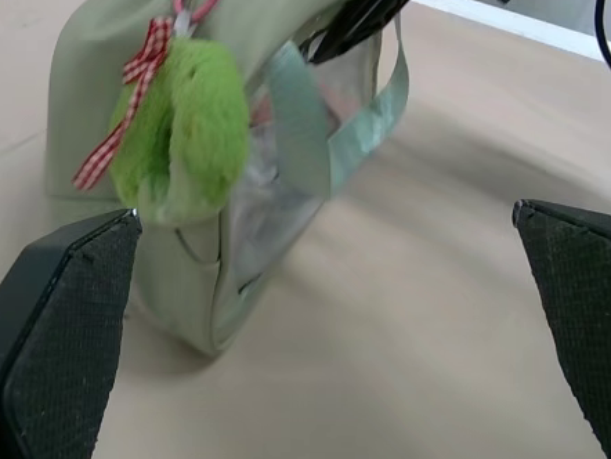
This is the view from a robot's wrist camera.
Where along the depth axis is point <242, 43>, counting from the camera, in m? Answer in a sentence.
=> The z-distance from the camera to point <242, 43> is 0.191 m.
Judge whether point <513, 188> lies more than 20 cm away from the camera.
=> Yes
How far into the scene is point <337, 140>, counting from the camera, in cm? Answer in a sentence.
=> The distance from the camera to point <337, 140> is 26.7 cm.
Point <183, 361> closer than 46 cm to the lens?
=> Yes
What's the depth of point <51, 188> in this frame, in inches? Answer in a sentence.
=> Measured from the camera, point <51, 188> is 8.9 in away.
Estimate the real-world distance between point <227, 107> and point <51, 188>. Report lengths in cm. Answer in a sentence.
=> The distance of point <227, 107> from point <51, 188> is about 10.9 cm.
